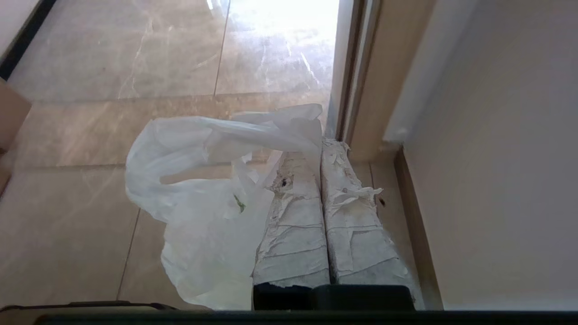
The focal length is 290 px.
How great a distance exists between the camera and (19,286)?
0.69 m

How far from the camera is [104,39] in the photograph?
111.0 centimetres

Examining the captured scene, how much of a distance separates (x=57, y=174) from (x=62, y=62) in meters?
0.50

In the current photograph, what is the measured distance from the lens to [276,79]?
0.96 m

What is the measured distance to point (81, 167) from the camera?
0.84m

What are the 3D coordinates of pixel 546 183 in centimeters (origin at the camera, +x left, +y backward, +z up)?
(-27.7, -30.9, -2.0)

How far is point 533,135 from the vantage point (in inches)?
12.68

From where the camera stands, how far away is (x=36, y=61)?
1.08m

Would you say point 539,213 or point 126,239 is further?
point 126,239

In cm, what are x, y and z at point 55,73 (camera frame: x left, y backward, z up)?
(84.5, -104.0, 33.1)

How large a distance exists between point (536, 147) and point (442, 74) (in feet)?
0.81

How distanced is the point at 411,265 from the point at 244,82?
2.373 ft

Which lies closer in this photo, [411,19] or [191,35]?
[411,19]

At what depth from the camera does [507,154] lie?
36.5 cm

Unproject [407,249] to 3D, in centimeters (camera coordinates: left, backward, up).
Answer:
(-27.6, -67.9, -19.9)

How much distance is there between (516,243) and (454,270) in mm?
178

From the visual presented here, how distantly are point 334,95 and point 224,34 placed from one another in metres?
0.55

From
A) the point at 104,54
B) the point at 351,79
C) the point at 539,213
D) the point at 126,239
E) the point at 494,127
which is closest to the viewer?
the point at 539,213

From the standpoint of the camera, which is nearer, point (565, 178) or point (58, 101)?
point (565, 178)

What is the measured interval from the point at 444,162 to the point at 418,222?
182mm

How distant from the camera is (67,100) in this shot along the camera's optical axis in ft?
3.18

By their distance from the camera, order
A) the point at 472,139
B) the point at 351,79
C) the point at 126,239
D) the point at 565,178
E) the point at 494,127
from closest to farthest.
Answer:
the point at 565,178
the point at 494,127
the point at 472,139
the point at 351,79
the point at 126,239

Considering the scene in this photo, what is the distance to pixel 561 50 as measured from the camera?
0.29 m
